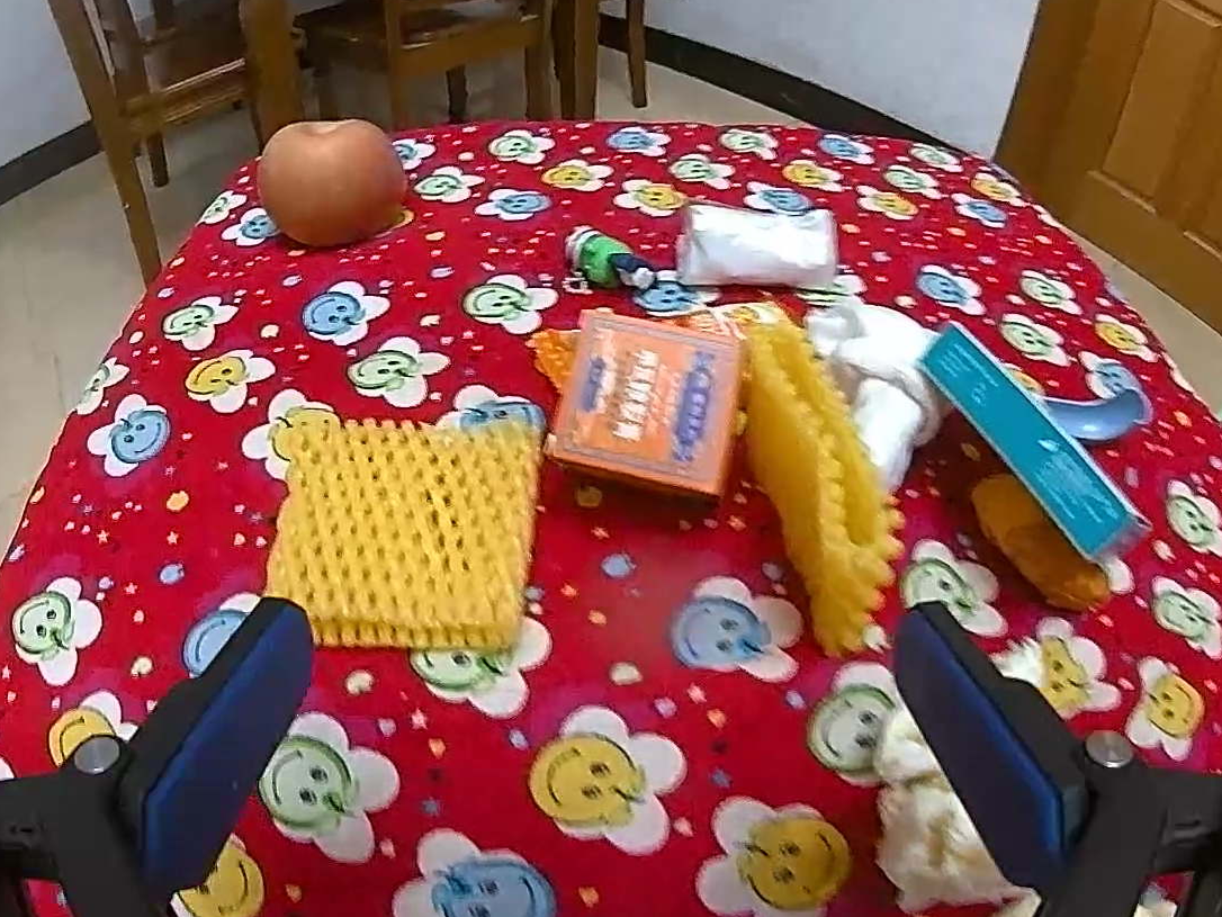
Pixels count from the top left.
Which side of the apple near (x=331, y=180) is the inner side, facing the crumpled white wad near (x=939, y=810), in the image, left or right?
Right.
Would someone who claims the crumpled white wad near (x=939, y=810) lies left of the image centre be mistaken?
Yes.
